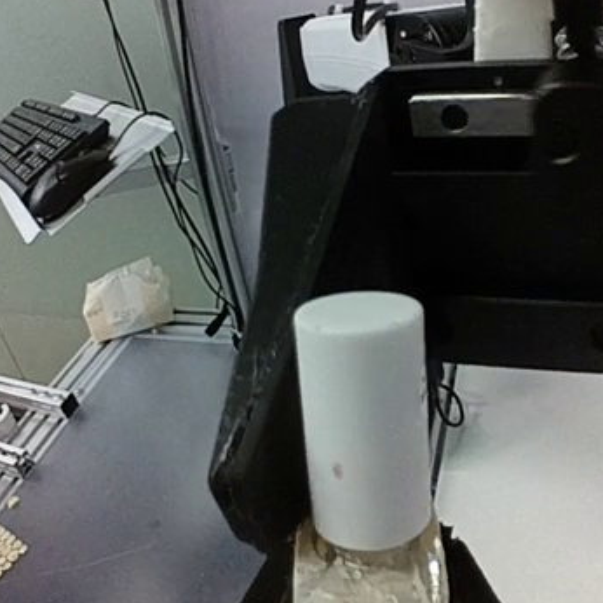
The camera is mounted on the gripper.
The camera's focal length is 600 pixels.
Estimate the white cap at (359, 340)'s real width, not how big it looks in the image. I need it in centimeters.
roughly 1.5 centimeters
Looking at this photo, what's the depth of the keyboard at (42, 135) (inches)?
The camera is 28.0 inches from the keyboard at (42, 135).
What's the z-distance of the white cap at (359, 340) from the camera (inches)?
It's roughly 2.7 inches from the lens.
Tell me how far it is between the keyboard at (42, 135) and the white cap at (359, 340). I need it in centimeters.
About 80.0 centimeters apart.
